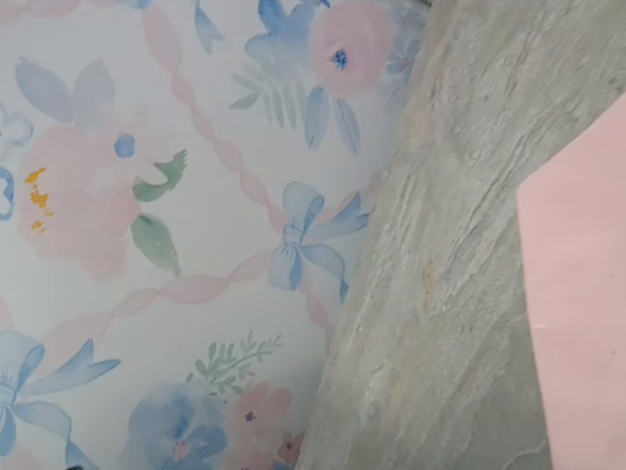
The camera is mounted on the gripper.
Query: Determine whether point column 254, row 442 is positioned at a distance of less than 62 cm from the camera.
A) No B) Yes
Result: A)
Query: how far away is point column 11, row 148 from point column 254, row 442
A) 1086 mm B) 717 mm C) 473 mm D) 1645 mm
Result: C)
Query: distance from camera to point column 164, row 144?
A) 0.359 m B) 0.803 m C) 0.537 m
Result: B)
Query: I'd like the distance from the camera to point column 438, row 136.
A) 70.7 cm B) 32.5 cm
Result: A)
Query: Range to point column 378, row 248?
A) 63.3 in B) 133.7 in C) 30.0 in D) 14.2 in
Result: C)
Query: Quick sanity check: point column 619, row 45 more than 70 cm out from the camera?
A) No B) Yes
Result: A)
